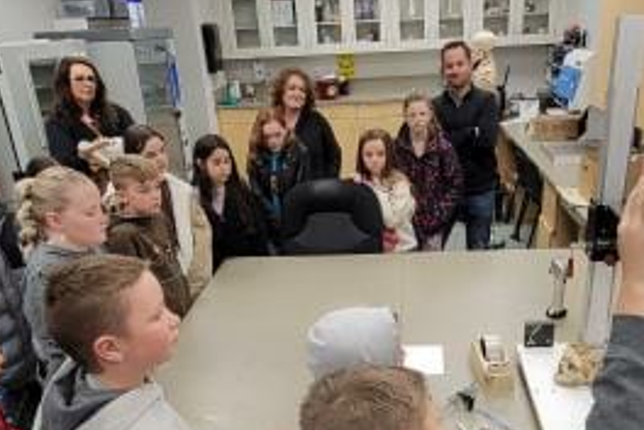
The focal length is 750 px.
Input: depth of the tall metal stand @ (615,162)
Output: 1.70 m
